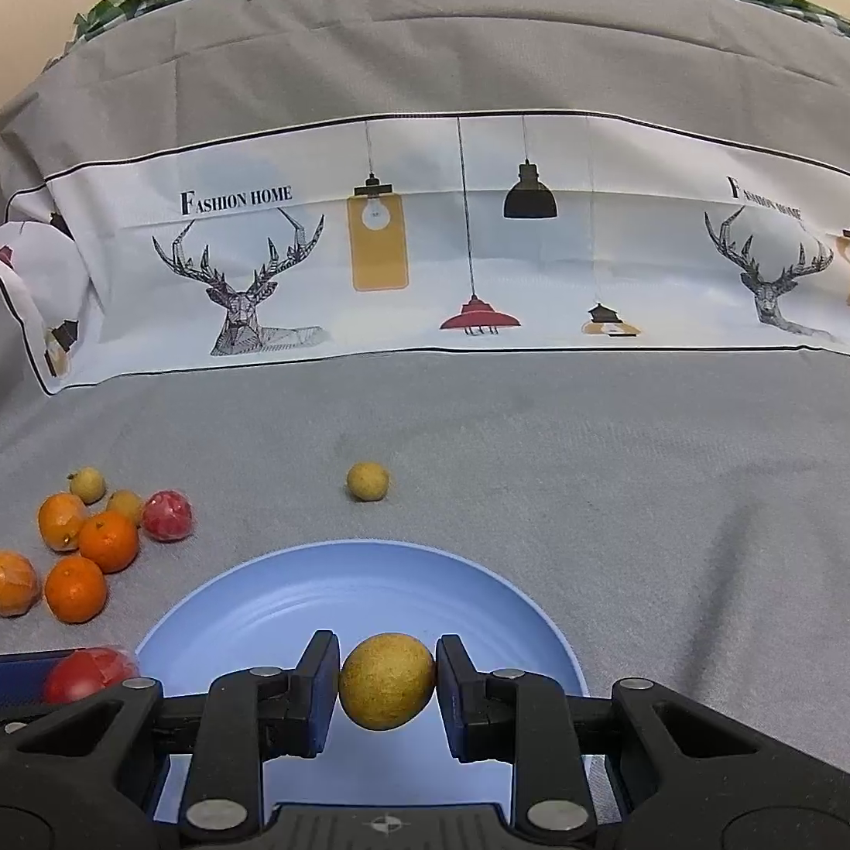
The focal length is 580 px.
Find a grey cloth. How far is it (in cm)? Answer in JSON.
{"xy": [774, 535], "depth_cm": 30.7}
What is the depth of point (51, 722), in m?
0.07
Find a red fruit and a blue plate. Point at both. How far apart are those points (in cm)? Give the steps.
Red fruit: pixel (168, 514), depth ≈ 33.8 cm
Blue plate: pixel (254, 615), depth ≈ 28.5 cm
Gap in the image plane ≈ 8.3 cm
Depth gap = 33.8 - 28.5 = 5.3 cm
Straight-line distance = sqrt(gap in the image plane^2 + depth gap^2) = sqrt(8.3^2 + 5.3^2) = 9.8 cm
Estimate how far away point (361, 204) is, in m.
0.57
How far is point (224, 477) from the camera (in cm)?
39.9
